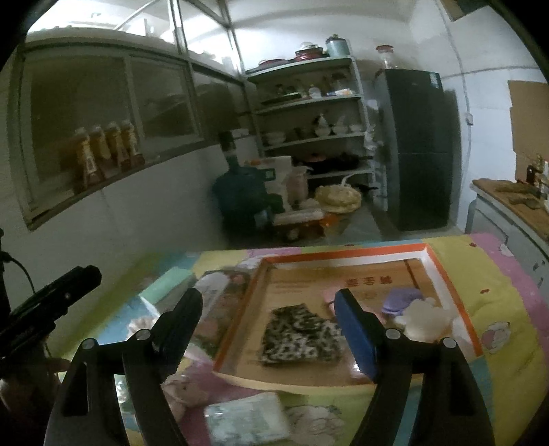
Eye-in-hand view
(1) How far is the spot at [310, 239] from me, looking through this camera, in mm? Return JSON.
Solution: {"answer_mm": 1039}
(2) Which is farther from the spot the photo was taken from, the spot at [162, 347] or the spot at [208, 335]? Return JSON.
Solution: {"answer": "spot at [208, 335]"}
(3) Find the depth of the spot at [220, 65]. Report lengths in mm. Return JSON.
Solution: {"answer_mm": 1457}
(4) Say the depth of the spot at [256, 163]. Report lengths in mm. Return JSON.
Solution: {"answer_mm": 1301}
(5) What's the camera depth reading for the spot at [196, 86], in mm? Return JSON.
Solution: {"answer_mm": 1025}
